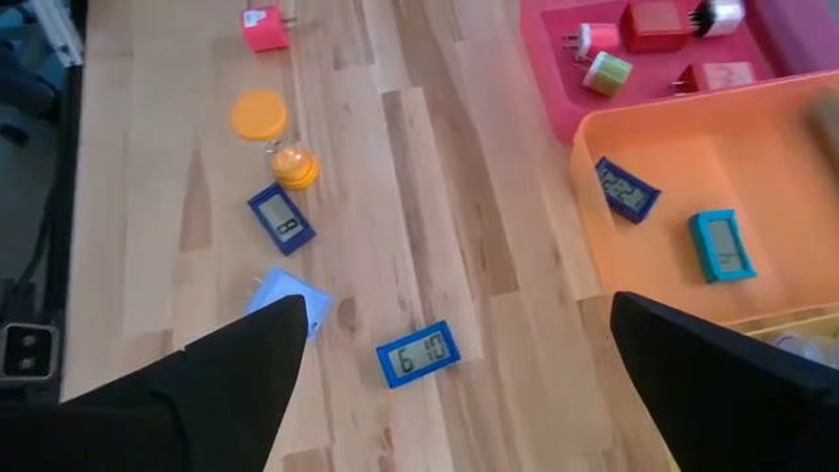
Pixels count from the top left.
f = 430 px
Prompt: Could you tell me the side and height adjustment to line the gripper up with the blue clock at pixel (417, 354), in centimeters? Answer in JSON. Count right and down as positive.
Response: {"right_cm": -1.9, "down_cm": 15.8}

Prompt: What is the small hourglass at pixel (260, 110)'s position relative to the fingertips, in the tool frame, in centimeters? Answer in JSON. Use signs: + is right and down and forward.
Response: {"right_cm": -13.9, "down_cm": -3.1, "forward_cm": 24.2}

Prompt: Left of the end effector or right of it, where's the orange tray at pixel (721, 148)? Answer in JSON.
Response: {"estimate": "right"}

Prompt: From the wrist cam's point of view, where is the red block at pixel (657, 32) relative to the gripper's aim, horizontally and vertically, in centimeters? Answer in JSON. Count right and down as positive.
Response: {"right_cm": 22.0, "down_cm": -9.8}

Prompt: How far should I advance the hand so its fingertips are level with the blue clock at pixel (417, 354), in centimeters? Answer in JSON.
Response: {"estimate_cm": 19.6}

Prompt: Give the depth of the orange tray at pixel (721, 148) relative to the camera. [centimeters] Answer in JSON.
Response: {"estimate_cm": 40.9}

